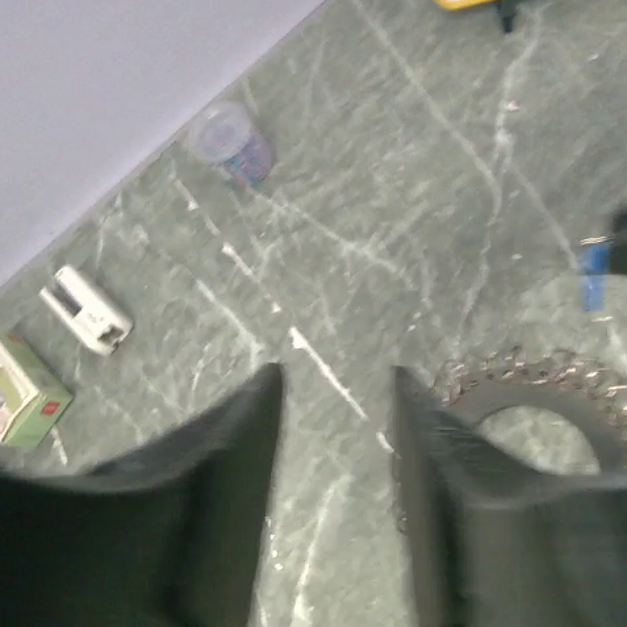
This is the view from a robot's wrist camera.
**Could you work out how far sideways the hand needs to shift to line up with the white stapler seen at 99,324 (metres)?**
Around 0.231 metres left.

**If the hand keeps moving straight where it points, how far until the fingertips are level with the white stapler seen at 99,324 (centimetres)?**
About 19.8 centimetres, forward only.

